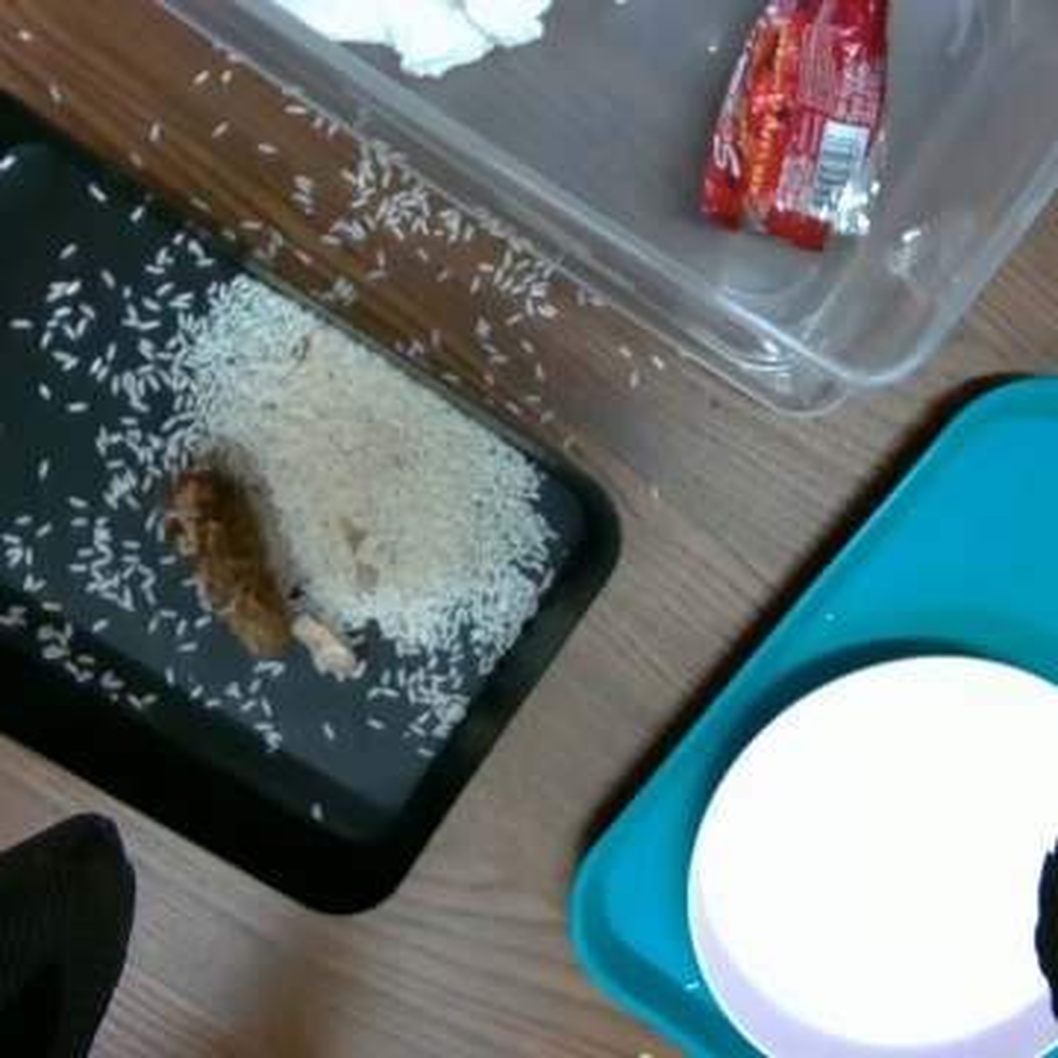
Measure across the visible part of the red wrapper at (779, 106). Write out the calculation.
Real span ≈ 5.4 cm
Endpoints: (726, 92), (876, 133)
Span in pixels = √((876 − 726)² + (133 − 92)²) = 156 px
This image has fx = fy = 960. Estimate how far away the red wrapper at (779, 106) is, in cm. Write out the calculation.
Distance from the camera = focal length × real span ÷ span in pixels = 960 × 5.4 ÷ 156 = 33.2 cm
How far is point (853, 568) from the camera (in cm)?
37.0
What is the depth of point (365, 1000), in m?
0.389
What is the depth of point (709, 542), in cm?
37.1
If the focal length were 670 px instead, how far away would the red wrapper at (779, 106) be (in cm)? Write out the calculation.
Distance from the camera = focal length × real span ÷ span in pixels = 670 × 5.4 ÷ 156 = 23.2 cm
